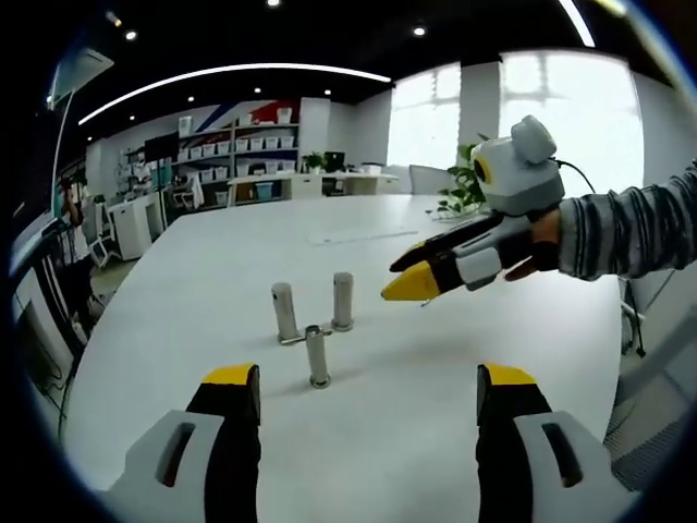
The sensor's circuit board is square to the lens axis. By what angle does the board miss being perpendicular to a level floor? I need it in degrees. 25°
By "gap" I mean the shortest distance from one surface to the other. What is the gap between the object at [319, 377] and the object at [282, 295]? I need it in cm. 5.3 cm
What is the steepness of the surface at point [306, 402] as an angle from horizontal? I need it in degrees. 0°
